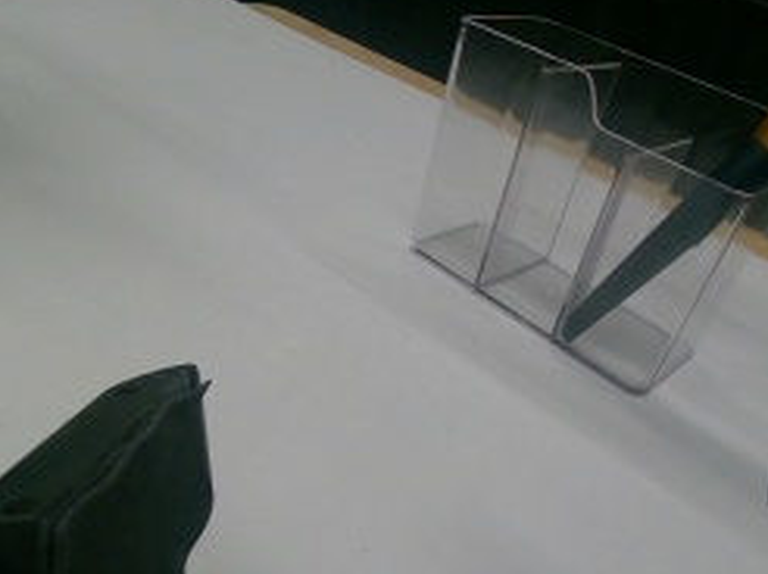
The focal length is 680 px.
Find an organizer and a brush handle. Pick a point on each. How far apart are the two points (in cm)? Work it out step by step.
Organizer: pixel (582, 132), depth ≈ 23.7 cm
Brush handle: pixel (753, 166), depth ≈ 22.8 cm
Gap in the image plane ≈ 5.8 cm
Depth gap = 23.7 − 22.8 = 0.9 cm
Distance = √(gap in the image plane² + depth gap²) = √(5.8² + 0.9²) = 5.9 cm
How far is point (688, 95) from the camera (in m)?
0.27
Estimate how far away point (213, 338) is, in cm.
23.2
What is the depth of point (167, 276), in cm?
25.5
